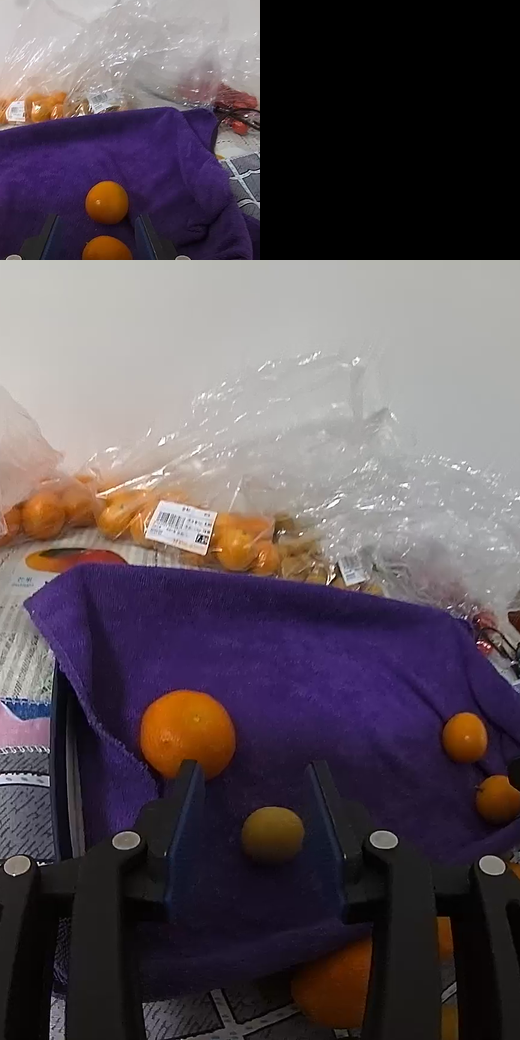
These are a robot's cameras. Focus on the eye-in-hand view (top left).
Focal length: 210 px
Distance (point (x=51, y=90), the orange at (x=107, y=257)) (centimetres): 31.0
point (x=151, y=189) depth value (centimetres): 19.0
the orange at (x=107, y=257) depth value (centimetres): 11.0
